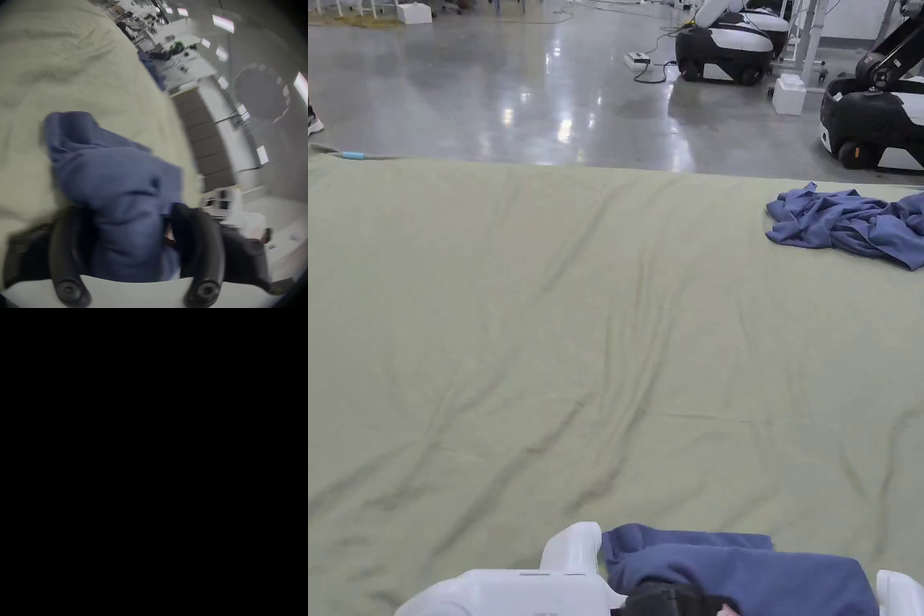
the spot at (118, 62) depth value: 22.7 centimeters
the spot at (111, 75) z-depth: 17.5 centimeters
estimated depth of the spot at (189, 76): 243.3 centimeters
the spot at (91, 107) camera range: 11.2 centimeters
